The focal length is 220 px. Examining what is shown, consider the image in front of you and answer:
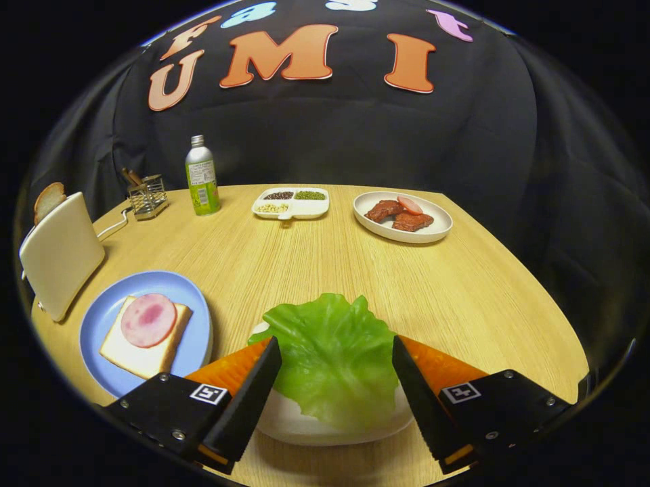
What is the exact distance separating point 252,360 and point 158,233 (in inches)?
16.50

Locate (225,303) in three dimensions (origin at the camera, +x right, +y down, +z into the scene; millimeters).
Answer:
(-115, 77, 229)

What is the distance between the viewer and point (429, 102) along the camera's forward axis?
48.2 cm

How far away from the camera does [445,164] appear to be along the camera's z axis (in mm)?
604

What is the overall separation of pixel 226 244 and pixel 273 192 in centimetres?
24.8

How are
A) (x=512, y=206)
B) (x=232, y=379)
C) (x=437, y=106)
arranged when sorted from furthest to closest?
(x=512, y=206) → (x=437, y=106) → (x=232, y=379)

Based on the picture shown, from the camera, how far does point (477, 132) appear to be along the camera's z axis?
50.1 centimetres

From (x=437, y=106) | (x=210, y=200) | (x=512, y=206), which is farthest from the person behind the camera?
(x=512, y=206)

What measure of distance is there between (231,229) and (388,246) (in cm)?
28.0

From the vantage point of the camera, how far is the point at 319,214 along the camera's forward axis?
423 millimetres

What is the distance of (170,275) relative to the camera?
0.218 metres

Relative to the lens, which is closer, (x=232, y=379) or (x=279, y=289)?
(x=232, y=379)

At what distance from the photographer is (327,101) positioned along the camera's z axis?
1.726 feet

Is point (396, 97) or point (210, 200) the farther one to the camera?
point (396, 97)

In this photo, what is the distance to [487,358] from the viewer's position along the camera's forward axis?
0.155 m

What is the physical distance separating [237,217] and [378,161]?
459 mm

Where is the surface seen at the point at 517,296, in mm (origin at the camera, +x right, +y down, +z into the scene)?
(288, 88, 230)

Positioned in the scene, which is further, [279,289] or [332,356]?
[279,289]

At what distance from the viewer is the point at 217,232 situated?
0.375m

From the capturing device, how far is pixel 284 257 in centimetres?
31.2

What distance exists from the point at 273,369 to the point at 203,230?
35.2 cm

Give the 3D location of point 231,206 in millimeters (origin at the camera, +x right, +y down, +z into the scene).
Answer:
(-219, -100, 483)

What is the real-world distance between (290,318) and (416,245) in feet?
0.855
